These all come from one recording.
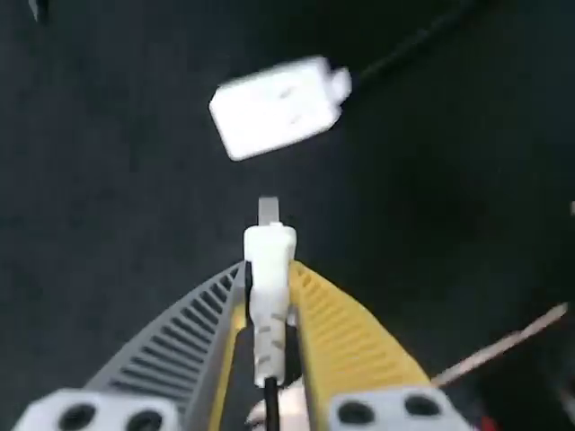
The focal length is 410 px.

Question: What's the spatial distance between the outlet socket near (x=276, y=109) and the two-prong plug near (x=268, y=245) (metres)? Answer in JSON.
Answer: {"estimate_m": 0.078}

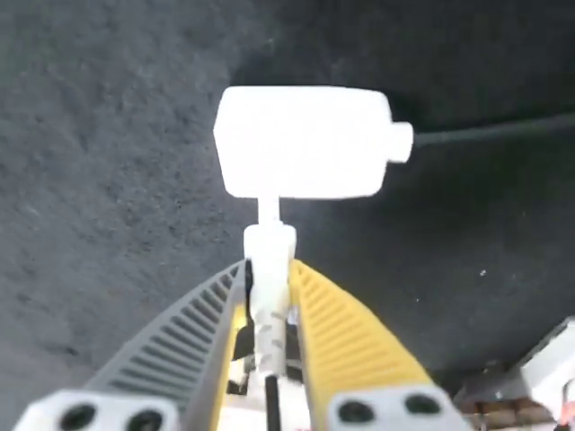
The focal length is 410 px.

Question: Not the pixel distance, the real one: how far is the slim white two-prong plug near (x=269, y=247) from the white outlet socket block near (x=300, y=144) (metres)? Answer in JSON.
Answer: {"estimate_m": 0.033}

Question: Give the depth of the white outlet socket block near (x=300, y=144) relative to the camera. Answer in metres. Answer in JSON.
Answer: {"estimate_m": 0.114}

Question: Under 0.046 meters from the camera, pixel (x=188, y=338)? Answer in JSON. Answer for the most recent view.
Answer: {"estimate": false}

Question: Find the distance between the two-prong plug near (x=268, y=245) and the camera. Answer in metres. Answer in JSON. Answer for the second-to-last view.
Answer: {"estimate_m": 0.125}

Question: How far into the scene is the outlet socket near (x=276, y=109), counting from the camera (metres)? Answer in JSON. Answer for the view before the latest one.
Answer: {"estimate_m": 0.180}

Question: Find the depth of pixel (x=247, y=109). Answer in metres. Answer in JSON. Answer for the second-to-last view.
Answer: {"estimate_m": 0.180}

